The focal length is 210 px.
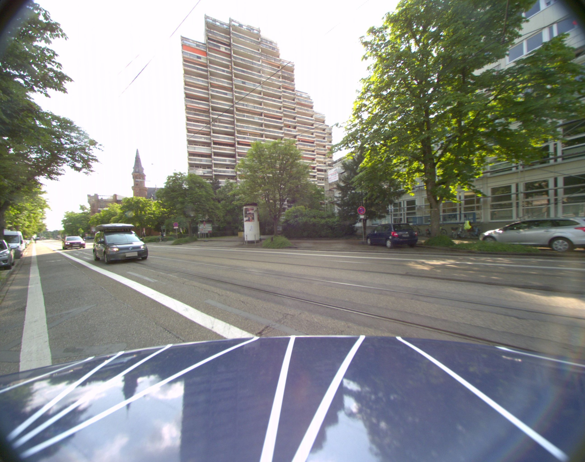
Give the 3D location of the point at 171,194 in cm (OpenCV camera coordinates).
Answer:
(-1691, -534, 2837)

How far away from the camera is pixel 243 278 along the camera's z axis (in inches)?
266

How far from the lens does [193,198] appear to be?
2927 cm

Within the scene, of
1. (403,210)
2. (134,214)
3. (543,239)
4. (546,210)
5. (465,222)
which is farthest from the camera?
(134,214)

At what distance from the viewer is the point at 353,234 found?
2016 centimetres

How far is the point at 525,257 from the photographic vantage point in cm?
768

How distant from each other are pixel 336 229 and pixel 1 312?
63.6ft

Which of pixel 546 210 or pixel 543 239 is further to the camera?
pixel 546 210

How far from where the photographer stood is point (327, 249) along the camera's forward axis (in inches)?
653

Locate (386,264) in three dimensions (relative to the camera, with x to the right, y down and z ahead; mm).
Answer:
(4060, 1354, 8964)

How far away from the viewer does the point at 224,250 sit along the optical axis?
56.5 ft

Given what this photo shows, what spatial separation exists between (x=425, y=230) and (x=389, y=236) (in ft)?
36.2

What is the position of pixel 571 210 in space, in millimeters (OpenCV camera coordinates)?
(17916, -1452, 13240)

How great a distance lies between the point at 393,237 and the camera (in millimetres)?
11387

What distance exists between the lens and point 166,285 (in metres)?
6.35

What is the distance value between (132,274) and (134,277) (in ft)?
3.00

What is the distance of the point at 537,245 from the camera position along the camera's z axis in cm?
887

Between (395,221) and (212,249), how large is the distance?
2094cm

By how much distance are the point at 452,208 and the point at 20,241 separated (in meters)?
41.7

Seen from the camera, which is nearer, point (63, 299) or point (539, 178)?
point (63, 299)

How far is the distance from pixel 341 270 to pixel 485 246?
6.99m

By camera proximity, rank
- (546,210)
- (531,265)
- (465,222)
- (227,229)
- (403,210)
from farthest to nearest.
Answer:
(227,229)
(403,210)
(465,222)
(546,210)
(531,265)

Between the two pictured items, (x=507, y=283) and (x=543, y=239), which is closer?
(x=507, y=283)
